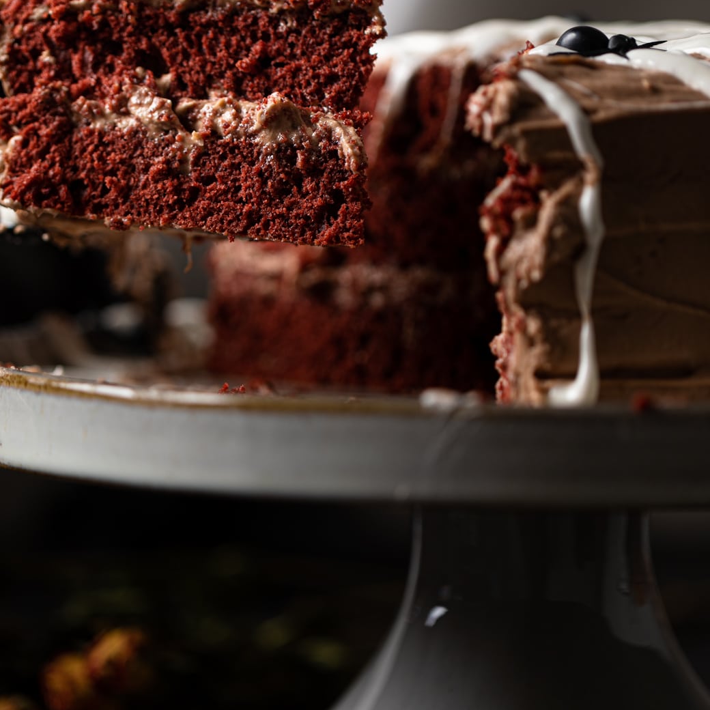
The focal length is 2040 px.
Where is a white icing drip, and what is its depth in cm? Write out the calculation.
Pixel: (592, 236)
Edges: (560, 86), (590, 403)
Apparent span = √((590 - 560)² + (403 - 86)²) = 318 px
Physical span ≈ 7.4 cm
Depth = focal length · physical span / apparent span = 2040 · 7.4 / 318 = 47.5 cm
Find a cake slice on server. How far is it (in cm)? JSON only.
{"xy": [187, 53], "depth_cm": 52.5}
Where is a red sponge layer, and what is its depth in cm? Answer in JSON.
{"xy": [179, 49], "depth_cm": 52.5}
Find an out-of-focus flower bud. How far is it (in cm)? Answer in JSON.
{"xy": [79, 700], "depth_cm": 57.6}
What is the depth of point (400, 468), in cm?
42.6
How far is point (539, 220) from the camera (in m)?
0.48
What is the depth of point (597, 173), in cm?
47.4
